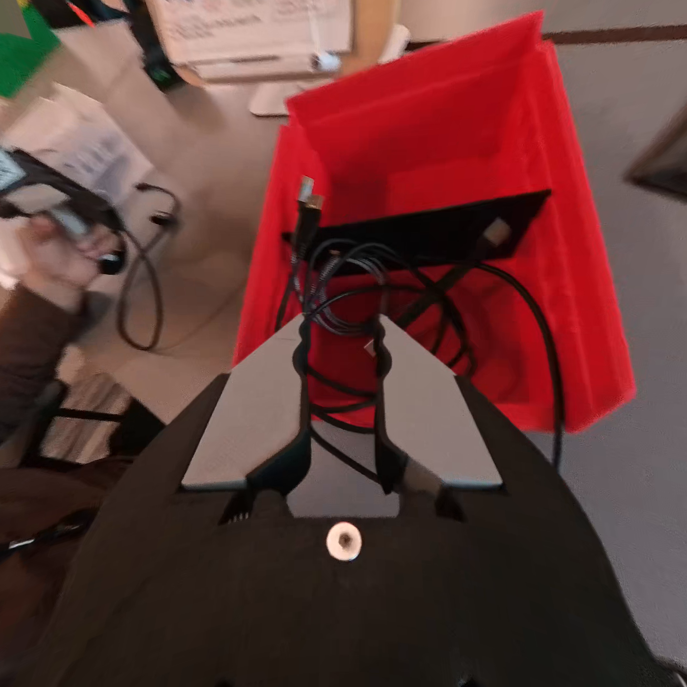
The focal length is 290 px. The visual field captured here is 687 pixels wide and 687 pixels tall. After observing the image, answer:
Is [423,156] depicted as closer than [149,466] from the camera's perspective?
No

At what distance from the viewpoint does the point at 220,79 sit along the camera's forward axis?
370mm

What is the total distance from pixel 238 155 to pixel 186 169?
10.5cm

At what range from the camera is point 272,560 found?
0.047 meters

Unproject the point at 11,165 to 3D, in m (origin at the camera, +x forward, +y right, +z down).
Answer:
(0.336, -0.387, -0.207)

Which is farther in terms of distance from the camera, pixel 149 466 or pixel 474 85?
pixel 474 85

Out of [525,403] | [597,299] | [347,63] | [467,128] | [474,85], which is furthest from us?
[347,63]

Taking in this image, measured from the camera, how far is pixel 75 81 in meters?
0.790

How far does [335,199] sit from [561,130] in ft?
0.753

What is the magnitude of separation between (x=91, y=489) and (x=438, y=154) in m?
0.599

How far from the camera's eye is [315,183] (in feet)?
1.022

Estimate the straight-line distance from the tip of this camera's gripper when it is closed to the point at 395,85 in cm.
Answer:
24.4

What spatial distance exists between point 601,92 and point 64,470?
3.173 ft

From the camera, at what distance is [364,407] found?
0.212m

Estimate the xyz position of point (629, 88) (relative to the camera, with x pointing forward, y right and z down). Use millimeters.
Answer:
(281, 279, -248)

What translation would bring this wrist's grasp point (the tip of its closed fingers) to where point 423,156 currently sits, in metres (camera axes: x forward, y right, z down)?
(0.159, 0.087, -0.188)

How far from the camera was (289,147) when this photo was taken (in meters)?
0.269

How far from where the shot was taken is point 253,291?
212 mm

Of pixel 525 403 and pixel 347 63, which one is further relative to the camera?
pixel 347 63

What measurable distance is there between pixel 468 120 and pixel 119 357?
489 mm

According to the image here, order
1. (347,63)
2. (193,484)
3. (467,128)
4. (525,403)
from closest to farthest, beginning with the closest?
(193,484) < (525,403) < (467,128) < (347,63)

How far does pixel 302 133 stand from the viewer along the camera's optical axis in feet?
0.957

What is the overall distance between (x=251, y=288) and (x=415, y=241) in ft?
0.457

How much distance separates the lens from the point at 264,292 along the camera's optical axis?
22.1 centimetres

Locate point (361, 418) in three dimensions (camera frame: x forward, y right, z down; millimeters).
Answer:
(223, 14, 58)

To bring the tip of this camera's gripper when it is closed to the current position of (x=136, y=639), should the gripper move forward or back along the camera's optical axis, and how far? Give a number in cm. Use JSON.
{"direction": "back", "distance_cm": 11.3}

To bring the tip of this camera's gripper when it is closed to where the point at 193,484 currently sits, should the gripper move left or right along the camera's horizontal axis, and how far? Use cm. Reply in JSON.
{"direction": "left", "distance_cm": 3.2}
